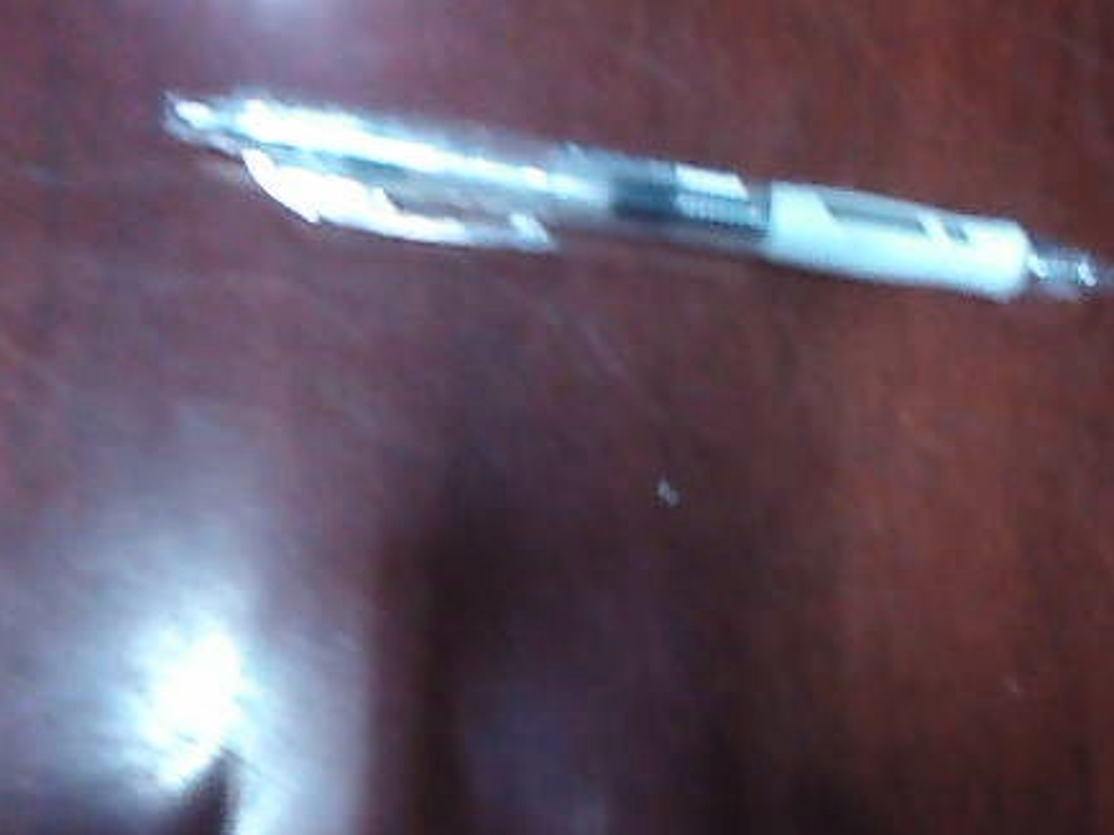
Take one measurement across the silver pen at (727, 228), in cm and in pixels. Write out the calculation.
Actual span ≈ 14.5 cm
Edges: (186, 142), (1110, 289)
Apparent span = √((1110 − 186)² + (289 − 142)²) = 936 px
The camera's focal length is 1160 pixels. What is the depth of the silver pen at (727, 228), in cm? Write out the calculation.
Depth = focal length × actual span ÷ apparent span = 1160 × 14.5 ÷ 936 = 18.0 cm
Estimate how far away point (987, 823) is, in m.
0.174
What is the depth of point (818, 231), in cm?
17.2
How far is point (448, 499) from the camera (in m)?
0.169
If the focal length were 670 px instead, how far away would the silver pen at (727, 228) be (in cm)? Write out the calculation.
Depth = focal length × actual span ÷ apparent span = 670 × 14.5 ÷ 936 = 10.4 cm
